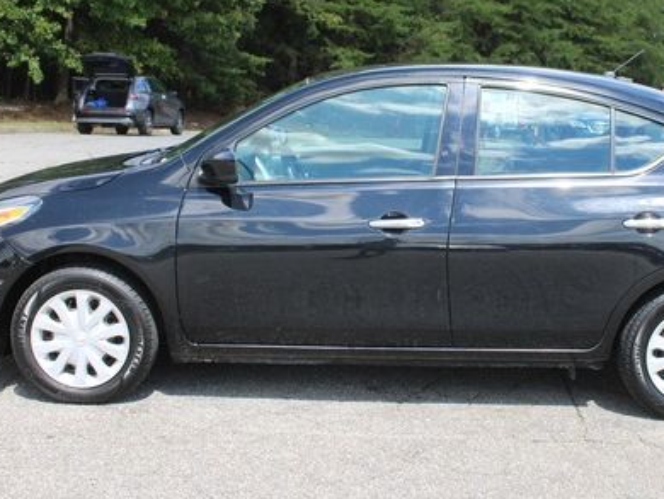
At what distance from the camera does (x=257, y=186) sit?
14.6 feet

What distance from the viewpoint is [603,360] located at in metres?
4.39

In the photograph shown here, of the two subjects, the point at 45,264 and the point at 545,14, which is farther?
the point at 545,14

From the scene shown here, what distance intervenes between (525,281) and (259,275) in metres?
1.23

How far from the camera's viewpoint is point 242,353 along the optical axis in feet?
14.8

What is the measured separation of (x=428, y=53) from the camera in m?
45.1

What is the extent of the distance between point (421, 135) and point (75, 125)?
76.4 ft

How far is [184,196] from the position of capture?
14.6 ft

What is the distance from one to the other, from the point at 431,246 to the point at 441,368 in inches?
44.1

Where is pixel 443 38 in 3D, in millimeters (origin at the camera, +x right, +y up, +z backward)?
(5475, 10397, -45554)

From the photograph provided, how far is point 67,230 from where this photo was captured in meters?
4.46

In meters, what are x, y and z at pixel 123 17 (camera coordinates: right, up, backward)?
(-6.85, 7.64, -31.26)

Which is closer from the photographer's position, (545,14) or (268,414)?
(268,414)

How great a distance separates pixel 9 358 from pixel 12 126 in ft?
72.8

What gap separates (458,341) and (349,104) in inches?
48.9

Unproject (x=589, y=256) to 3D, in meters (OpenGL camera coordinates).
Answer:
(1.18, -0.03, -4.24)

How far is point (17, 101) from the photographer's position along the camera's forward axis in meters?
34.1

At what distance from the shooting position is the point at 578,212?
13.9 ft

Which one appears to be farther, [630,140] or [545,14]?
[545,14]

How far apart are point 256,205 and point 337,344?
76 centimetres

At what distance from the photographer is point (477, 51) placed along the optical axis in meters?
51.2
